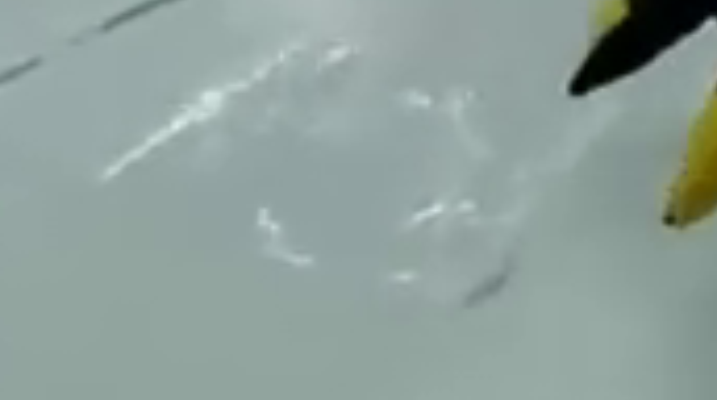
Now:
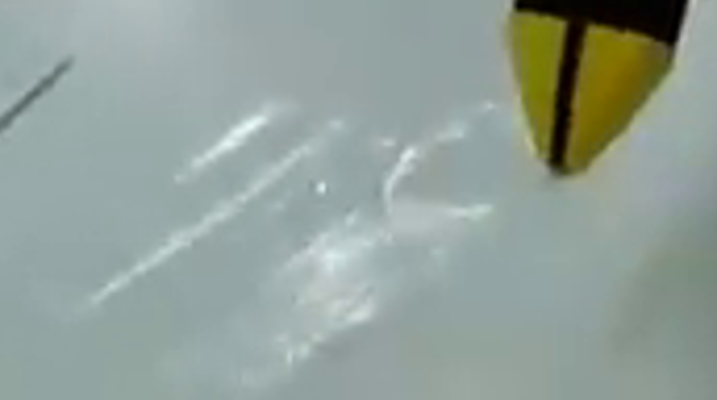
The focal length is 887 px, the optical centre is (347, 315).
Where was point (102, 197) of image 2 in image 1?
[217, 98]
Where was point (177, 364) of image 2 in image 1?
[241, 241]
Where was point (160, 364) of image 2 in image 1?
[226, 238]
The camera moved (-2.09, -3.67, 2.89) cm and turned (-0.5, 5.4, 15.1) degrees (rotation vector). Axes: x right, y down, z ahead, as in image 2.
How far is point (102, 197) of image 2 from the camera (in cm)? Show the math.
Same point in image 1: (217, 98)
Lens distortion: too large to triangulate
Depth ≈ 45.0 cm
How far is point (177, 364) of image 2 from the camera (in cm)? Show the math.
Same point in image 1: (241, 241)
Lens distortion: small
Without the rotation = (241, 241) rotated by (0.5, -5.4, -15.1) degrees = (139, 274)
Shift in y = 274 − 364 = -90 px
Pixels from centre = 274 − 315 = -41 px
Depth = (focal length × move down − pixels from centre × move ahead) / shift = (887 × (-3.67) − (-41) × 2.89) / (-90) = (-3255.29 − (-118.49)) / (-90) = -3136.8 / (-90) = 34.9 cm
